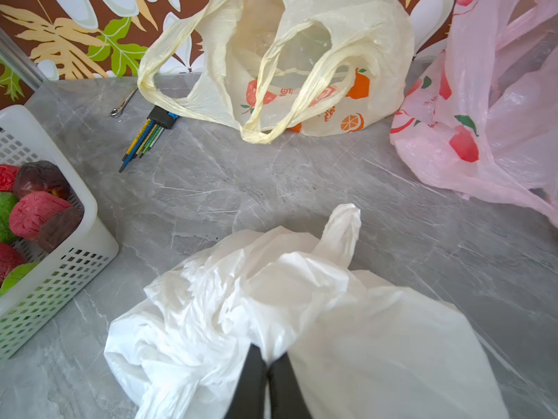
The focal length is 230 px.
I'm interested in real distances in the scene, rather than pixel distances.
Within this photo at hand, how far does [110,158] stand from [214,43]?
292mm

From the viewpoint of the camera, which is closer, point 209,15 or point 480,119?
point 480,119

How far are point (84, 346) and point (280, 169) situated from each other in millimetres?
355

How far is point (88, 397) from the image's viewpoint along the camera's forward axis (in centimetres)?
26.4

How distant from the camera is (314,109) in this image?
0.983 ft

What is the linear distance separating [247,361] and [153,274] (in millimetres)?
305

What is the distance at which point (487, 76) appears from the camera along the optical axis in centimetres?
26.1

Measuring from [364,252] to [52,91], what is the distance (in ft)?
2.731

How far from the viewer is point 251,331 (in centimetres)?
8.9

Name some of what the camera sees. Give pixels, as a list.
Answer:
- white bag (366, 327)

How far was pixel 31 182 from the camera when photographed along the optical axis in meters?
0.334

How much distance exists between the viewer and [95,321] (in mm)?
302

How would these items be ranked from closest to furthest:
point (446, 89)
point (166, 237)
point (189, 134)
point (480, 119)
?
1. point (480, 119)
2. point (446, 89)
3. point (166, 237)
4. point (189, 134)

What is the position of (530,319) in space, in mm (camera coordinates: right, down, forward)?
(265, 109, 266)

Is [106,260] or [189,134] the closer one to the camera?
[106,260]

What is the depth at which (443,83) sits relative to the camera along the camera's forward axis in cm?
31.0

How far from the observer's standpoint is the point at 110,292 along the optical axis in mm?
318

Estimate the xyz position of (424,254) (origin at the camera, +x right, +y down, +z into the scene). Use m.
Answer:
(0.180, 0.052, 0.307)
